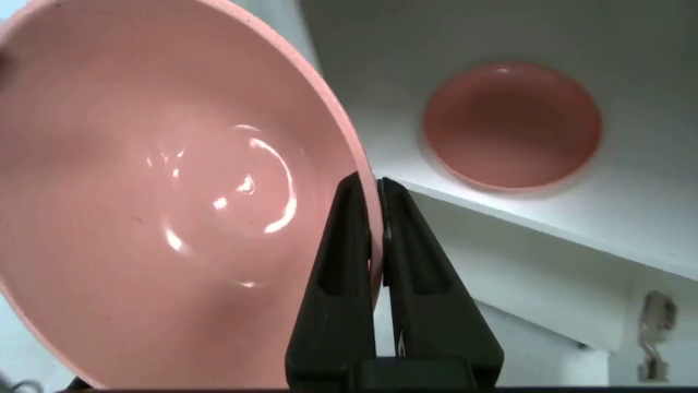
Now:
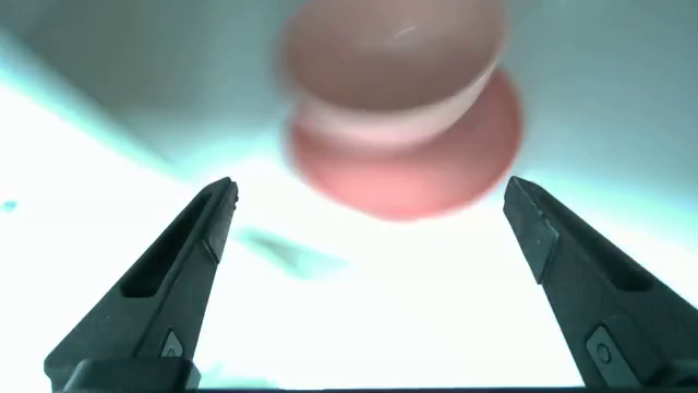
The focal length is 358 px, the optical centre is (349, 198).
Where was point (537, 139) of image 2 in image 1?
[610, 145]
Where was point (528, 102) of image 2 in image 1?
[605, 118]
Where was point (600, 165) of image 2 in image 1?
[658, 167]
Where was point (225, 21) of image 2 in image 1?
[363, 34]
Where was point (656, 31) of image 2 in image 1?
out of view
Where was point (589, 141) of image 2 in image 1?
[651, 150]
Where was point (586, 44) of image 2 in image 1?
[656, 79]
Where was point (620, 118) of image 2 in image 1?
[678, 136]
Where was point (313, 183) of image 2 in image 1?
[435, 159]
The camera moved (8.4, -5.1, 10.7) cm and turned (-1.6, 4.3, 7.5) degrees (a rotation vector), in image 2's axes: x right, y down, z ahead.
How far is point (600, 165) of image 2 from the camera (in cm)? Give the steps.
Same point in image 1: (658, 167)
Lens distortion: small
Without the rotation = (658, 167) rotated by (1.6, -4.3, -7.5) degrees = (608, 123)
Disparity in y = 123 − 165 = -42 px
Pixels from centre = 123 − 198 = -75 px
Depth = (focal length × move down − pixels from centre × move ahead) / disparity = (358 × (-5.1) − (-75) × 10.7) / (-42) = (-1825.8 − (-802.5)) / (-42) = -1023.3 / (-42) = 24.4 cm
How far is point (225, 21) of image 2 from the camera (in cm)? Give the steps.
Same point in image 1: (363, 34)
Lens distortion: small
Without the rotation = (363, 34) rotated by (1.6, -4.3, -7.5) degrees = (314, 23)
Disparity in x = 314 − 225 = 89 px
Pixels from centre = 314 − 349 = -35 px
Depth = (focal length × move right − pixels from centre × move ahead) / disparity = (358 × 8.4 − (-35) × 10.7) / 89 = (3007.2 − (-374.5)) / 89 = 3381.7 / 89 = 38.0 cm
